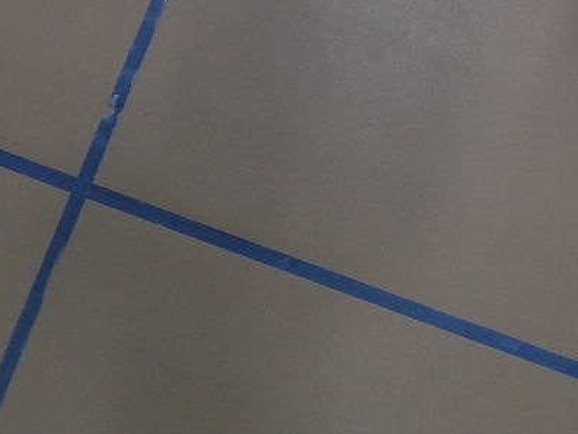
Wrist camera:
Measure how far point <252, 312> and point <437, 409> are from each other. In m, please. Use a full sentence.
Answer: In the real scene, point <252, 312> and point <437, 409> are separated by 0.126 m, point to point.
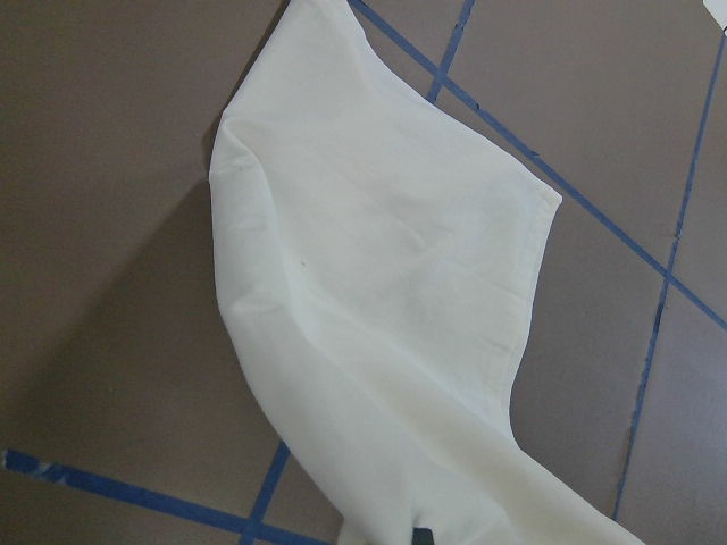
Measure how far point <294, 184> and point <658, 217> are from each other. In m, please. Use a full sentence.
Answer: In the real scene, point <294, 184> and point <658, 217> are separated by 0.487 m, point to point.
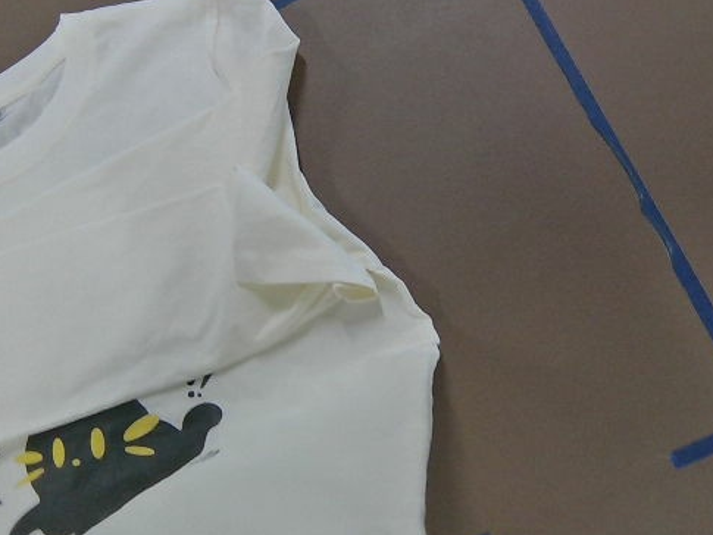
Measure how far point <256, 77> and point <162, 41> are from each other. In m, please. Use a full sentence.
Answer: In the real scene, point <256, 77> and point <162, 41> are separated by 0.085 m, point to point.
